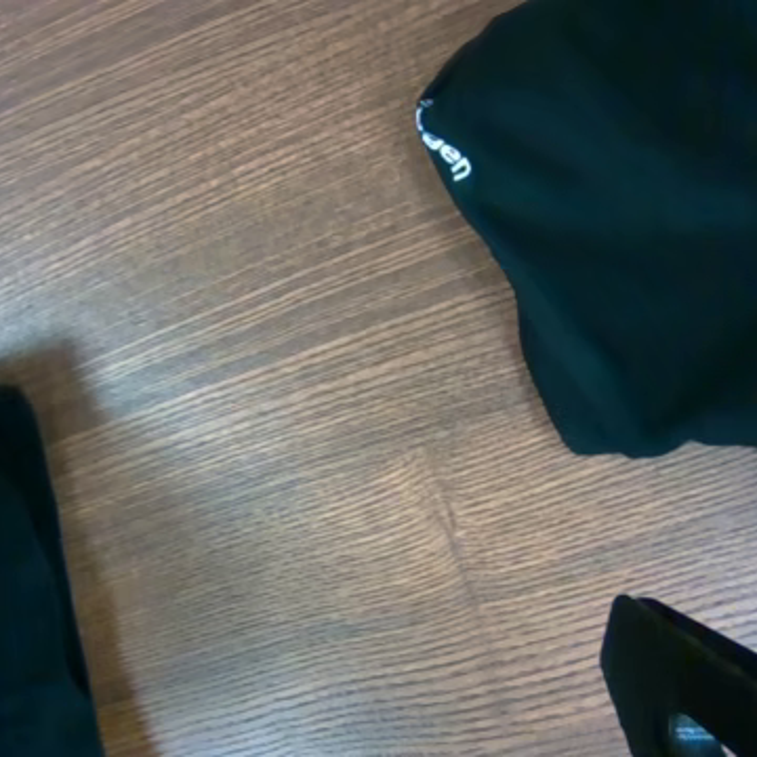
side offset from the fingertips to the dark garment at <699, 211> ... right: 11.6 centimetres
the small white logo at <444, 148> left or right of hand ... right
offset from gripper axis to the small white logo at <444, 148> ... right: 4.6 centimetres, up: 4.8 centimetres
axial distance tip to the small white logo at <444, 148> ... 14.9 centimetres
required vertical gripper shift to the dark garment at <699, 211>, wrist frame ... up: 3.3 centimetres
